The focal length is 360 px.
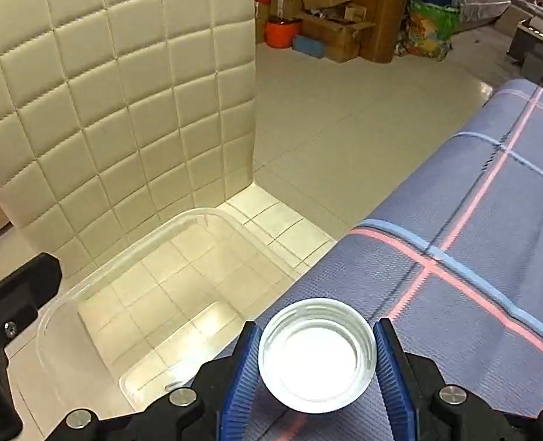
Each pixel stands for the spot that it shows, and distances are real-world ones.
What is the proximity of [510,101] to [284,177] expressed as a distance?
1.039 metres

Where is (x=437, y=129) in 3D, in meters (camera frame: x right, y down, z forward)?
(0.827, -0.472, 1.628)

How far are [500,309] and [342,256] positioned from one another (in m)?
0.101

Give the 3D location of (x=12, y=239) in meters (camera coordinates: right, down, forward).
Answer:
(-1.049, 0.060, 1.160)

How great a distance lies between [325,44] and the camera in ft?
6.541

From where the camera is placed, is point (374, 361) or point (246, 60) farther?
point (246, 60)

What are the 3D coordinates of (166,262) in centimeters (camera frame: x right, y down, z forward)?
(-17.1, 6.6, 56.1)

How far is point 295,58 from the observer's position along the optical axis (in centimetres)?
203.7

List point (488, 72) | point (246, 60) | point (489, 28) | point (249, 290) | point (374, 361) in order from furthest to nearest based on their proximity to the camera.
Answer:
point (489, 28)
point (488, 72)
point (249, 290)
point (246, 60)
point (374, 361)

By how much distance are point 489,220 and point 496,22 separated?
4.474m

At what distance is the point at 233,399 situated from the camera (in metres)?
0.077

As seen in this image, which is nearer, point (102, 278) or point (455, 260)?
point (455, 260)

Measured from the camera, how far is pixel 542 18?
2944 mm

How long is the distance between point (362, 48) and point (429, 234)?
2.213m

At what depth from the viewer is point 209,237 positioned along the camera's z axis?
436mm

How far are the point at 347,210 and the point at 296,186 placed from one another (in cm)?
21.3

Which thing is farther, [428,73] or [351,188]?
[428,73]

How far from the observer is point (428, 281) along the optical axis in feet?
0.610

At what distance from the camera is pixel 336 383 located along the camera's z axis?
0.108m

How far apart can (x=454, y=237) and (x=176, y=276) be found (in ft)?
1.441

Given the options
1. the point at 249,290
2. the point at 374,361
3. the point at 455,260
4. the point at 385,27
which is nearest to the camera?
the point at 374,361

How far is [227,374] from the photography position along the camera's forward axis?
0.086 metres

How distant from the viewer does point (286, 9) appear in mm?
1946
